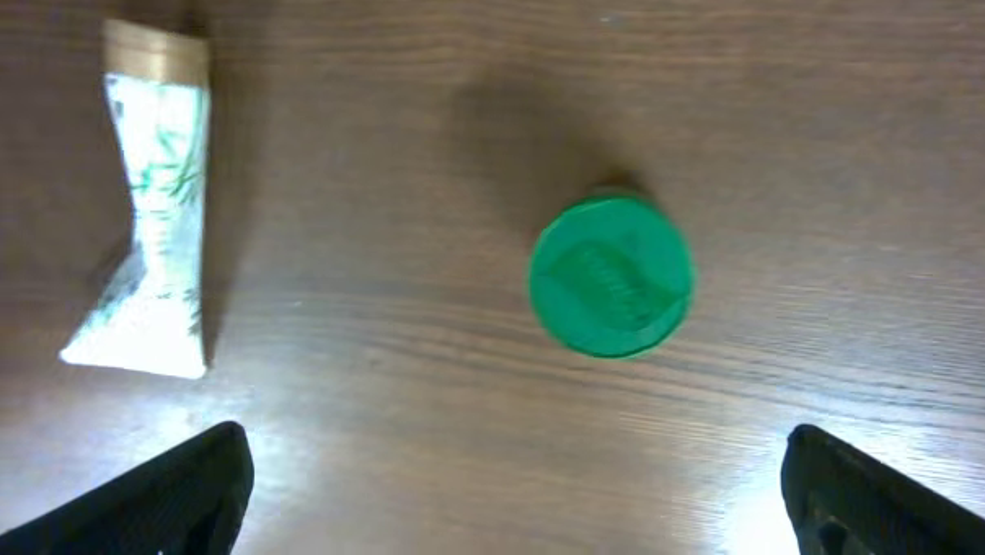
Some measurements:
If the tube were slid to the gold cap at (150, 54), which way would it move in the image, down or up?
up

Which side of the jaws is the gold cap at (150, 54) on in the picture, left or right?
left

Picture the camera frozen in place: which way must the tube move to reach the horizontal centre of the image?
right

